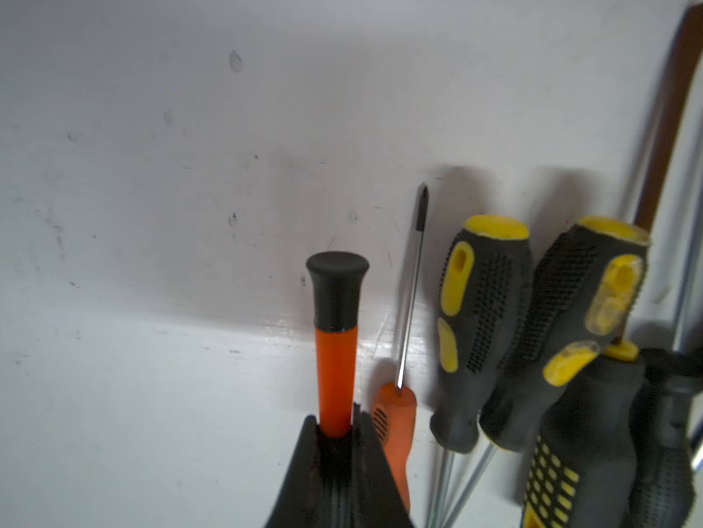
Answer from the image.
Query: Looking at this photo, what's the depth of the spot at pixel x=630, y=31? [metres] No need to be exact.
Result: 0.09 metres
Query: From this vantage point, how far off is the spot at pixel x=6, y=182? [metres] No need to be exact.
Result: 0.10 metres
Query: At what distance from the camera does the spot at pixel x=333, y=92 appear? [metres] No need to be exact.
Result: 0.09 metres
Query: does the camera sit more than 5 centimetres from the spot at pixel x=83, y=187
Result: yes
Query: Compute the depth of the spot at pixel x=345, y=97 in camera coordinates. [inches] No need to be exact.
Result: 4 inches
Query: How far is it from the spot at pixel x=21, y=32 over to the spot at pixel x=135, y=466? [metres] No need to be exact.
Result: 0.17 metres
